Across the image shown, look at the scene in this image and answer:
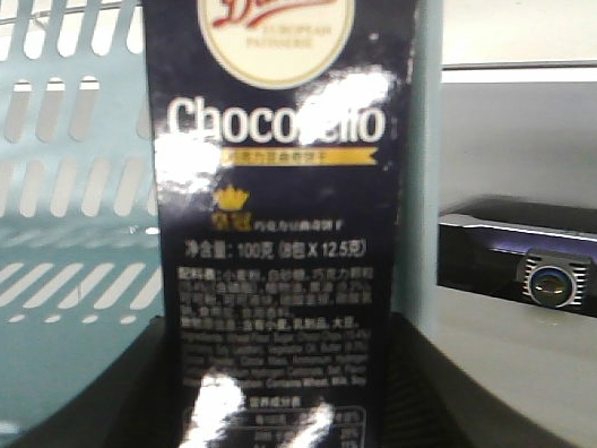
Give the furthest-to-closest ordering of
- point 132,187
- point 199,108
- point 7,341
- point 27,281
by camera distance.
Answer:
point 132,187
point 27,281
point 7,341
point 199,108

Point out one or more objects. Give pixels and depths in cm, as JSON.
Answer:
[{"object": "slotted basket wall", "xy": [26, 189], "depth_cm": 29.4}]

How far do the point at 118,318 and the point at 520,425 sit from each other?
184 millimetres

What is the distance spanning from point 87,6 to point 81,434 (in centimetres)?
25.1

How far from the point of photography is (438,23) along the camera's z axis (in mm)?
104

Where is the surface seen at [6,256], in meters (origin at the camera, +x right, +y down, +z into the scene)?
(-0.155, 0.017, 0.290)

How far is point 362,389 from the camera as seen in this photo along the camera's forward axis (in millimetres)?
104

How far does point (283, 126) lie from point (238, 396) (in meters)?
0.050

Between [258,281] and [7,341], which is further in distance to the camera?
[7,341]

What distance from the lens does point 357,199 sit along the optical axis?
0.306 ft

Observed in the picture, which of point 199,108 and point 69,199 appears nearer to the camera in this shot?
point 199,108

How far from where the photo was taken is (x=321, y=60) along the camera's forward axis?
0.290 feet

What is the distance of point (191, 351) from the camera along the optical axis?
0.100m

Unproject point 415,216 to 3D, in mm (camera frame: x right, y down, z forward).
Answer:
(25, -2, 118)

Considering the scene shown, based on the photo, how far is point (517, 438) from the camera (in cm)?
7.3

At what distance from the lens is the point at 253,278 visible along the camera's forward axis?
0.095m

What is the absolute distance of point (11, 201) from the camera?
0.297 meters
